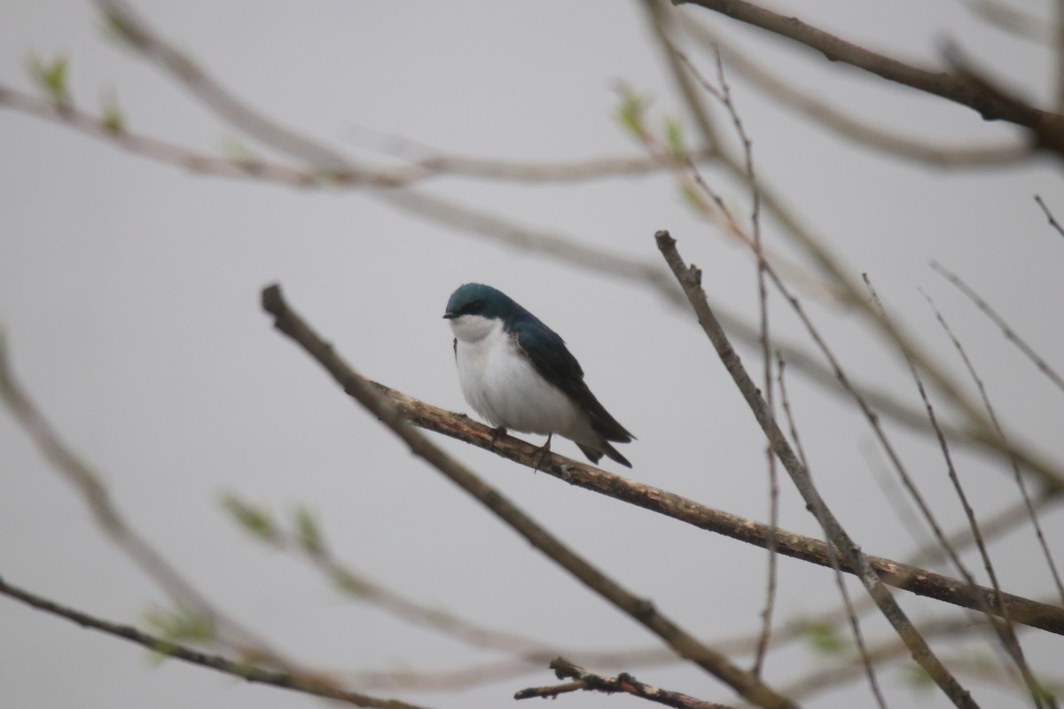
Q: the depth at the tree swallow in centimetres?
A: 79.2
Q: If I'm looking through this camera, how far away is pixel x=567, y=408 in centimetres?
A: 79.3
Q: Pixel x=521, y=343 is how far from the camera in centimetres?
A: 80.9
Q: What is the Euclidean distance between pixel x=521, y=343 and the tree swallow at x=525, y=374 in centimetres?
A: 2.4
Q: Give the depth of pixel x=516, y=398 relative to the camera. [centimetres]
A: 78.2
Q: Looking at this photo, what's the depth of pixel x=486, y=381 in centimetres?
A: 79.3
Q: need distance pixel x=516, y=398 to pixel x=567, y=408
[centimetres]
A: 3.0
